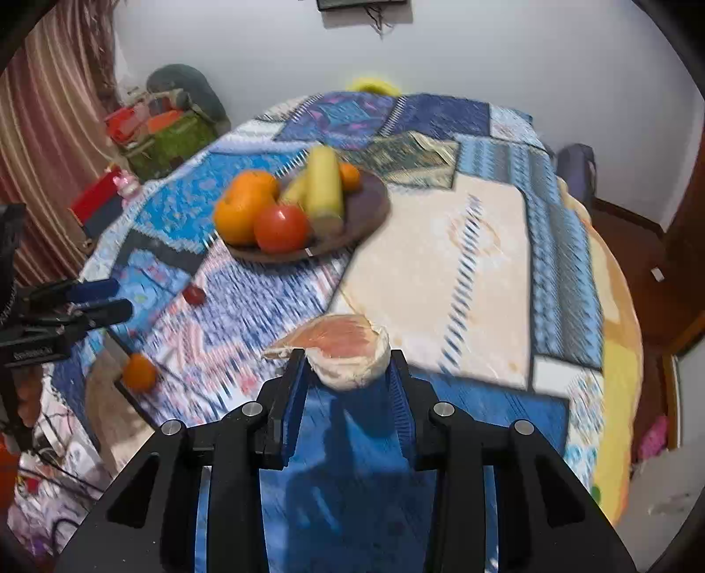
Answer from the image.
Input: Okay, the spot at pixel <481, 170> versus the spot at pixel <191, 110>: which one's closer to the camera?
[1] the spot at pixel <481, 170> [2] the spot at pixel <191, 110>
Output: [1] the spot at pixel <481, 170>
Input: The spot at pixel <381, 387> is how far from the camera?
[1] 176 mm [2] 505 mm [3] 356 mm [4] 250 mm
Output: [1] 176 mm
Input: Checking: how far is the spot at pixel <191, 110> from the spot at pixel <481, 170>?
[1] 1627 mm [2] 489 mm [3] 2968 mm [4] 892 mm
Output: [1] 1627 mm
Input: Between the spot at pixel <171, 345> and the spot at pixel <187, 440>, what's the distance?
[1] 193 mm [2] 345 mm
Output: [1] 193 mm
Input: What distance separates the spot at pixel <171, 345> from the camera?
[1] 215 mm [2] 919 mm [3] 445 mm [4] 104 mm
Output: [1] 215 mm
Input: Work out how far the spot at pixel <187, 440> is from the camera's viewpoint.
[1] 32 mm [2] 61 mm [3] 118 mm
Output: [2] 61 mm
